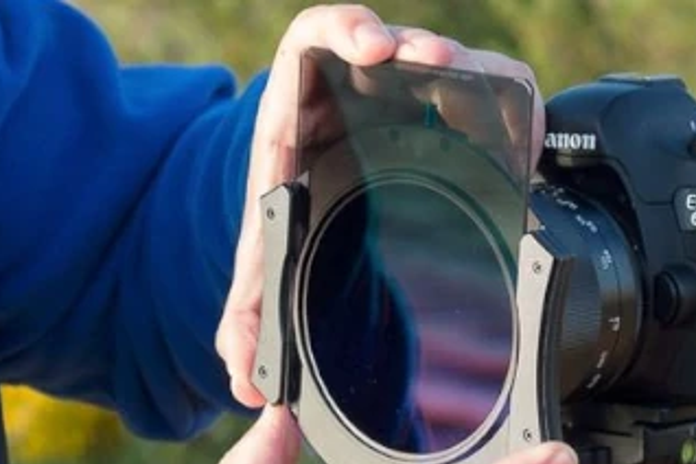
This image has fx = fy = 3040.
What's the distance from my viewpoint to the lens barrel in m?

Roughly 1.068 metres

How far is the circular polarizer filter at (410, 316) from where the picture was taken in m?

Roughly 1.057 metres

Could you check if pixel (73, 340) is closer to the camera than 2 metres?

Yes

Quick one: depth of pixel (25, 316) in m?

Roughly 1.335 metres

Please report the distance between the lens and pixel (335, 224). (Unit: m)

Roughly 1.065 metres

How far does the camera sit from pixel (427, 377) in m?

Roughly 1.050 metres

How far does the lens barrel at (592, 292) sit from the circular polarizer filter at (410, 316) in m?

Roughly 0.065 metres

